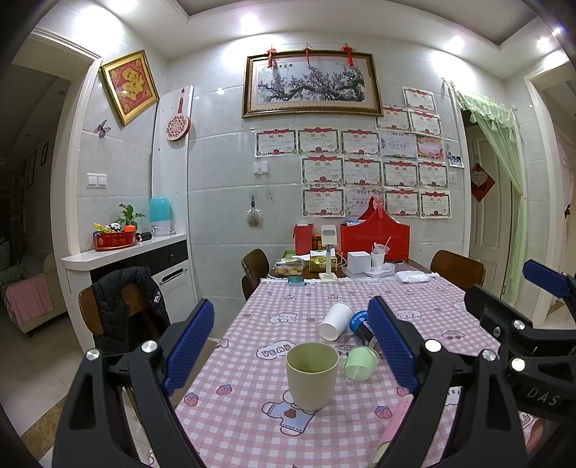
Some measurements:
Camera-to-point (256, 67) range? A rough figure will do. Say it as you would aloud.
One hundred twenty-eight centimetres.
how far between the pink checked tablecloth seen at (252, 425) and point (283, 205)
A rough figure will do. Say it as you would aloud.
One hundred twenty-nine centimetres.
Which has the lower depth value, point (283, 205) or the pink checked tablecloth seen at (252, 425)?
The pink checked tablecloth seen at (252, 425).
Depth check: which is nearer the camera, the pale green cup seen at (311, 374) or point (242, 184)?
The pale green cup seen at (311, 374).
